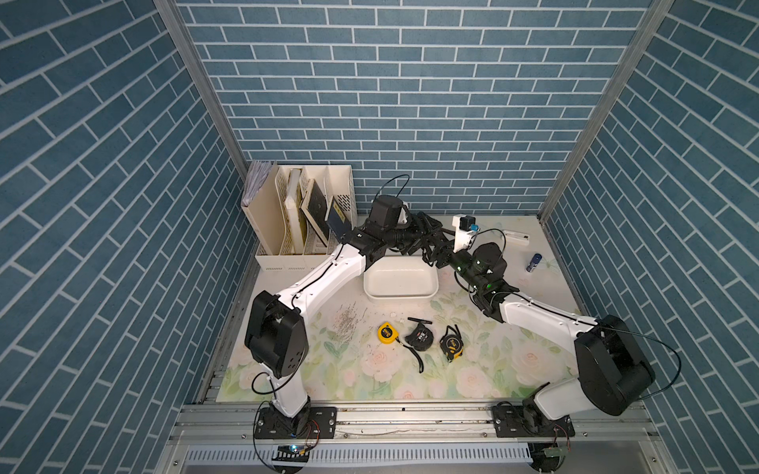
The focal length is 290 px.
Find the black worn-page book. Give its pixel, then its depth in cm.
(313, 207), 100.4 cm
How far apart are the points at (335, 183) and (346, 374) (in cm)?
64.0
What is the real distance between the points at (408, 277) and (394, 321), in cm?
17.4
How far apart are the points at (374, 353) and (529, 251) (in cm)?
70.5
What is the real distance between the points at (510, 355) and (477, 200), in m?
0.621
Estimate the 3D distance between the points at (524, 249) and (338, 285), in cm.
85.0
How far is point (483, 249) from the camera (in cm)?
64.9
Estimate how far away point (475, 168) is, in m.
1.093
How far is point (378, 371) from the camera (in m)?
0.840
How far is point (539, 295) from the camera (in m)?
1.000
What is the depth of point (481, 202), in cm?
121.8
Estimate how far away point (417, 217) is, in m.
0.744
